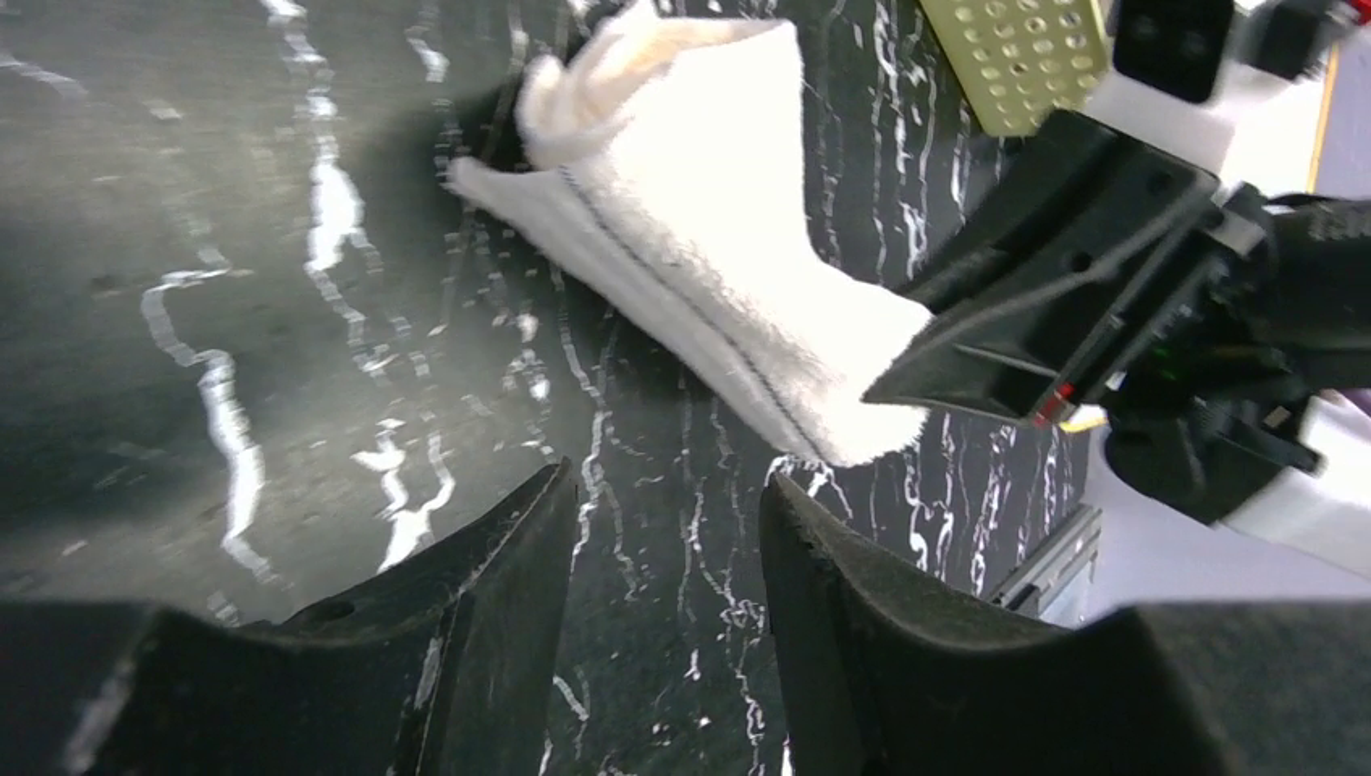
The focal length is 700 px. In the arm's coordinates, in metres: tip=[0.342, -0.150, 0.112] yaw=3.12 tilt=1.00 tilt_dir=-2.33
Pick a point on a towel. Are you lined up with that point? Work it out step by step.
Towel: pixel (653, 202)
Spot straight below the gripper: (441, 411)
Gap right in the picture: about 0.023 m
Gap up in the picture: about 0.060 m
Picture right, in the arm's axes = (cos(yaw), sin(yaw)) = (cos(3.12), sin(3.12)) = (-1.000, 0.022)
Picture up, in the arm's axes = (-sin(yaw), cos(yaw)) = (-0.022, -1.000)
Move = gap right * picture right + gap up * picture up = 0.023 * (-1.000, 0.022) + 0.060 * (-0.022, -1.000) = (-0.024, -0.059) m
New position = tip + move = (0.342, -0.150) + (-0.024, -0.059) = (0.318, -0.209) m
Distance to move = sqrt((-0.024)^2 + (-0.059)^2) = 0.064 m
Lined up (within 0.02 m)? 0.064 >= 0.02, so no
